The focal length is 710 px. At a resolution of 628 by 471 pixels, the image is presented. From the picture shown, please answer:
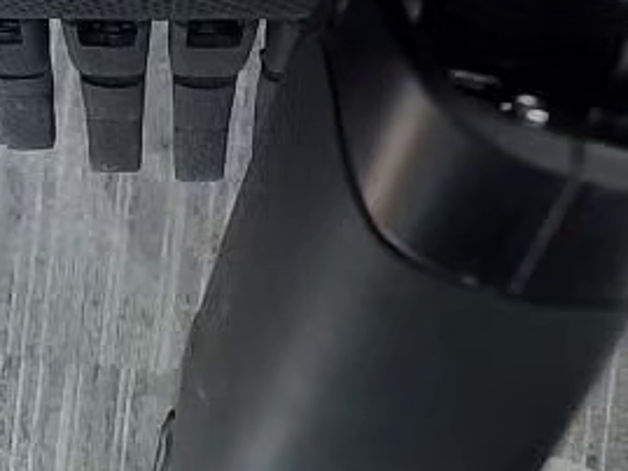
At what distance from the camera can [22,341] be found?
1.897 feet

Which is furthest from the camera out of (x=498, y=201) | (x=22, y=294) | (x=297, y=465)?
(x=22, y=294)

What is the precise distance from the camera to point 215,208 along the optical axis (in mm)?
584

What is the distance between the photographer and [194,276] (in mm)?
591

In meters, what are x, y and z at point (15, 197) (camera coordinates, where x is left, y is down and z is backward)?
(0.247, -0.029, -0.557)

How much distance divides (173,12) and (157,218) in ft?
1.700

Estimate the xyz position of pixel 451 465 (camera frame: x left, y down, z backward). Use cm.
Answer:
(-1.3, 2.2, -7.5)

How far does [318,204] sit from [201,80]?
71 mm

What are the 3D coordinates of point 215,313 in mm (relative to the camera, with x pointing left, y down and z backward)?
(12, 9, -87)

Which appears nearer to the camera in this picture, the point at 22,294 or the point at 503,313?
the point at 503,313

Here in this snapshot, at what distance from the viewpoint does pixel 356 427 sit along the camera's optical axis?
74 mm

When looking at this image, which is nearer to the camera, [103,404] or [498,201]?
[498,201]

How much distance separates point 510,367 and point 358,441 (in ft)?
0.057

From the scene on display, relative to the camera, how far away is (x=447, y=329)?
0.212 ft

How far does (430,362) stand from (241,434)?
0.086 feet

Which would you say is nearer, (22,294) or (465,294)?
(465,294)

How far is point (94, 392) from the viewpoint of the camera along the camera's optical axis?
1.951 feet

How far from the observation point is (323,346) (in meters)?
0.069

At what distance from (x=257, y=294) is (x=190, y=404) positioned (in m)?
0.029

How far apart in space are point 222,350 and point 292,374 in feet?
0.047

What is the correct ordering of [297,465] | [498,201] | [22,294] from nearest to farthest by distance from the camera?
[498,201], [297,465], [22,294]

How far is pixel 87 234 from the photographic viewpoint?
1.877 feet

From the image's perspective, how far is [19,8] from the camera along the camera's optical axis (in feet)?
0.248
